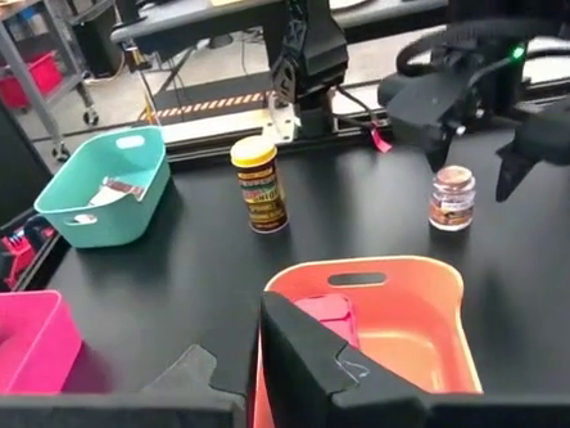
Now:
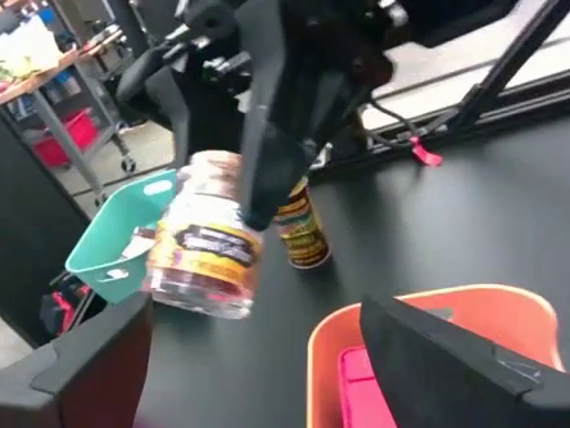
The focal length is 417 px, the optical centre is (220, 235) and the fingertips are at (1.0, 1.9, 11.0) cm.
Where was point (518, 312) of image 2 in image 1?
[432, 281]
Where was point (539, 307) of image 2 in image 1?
[451, 278]
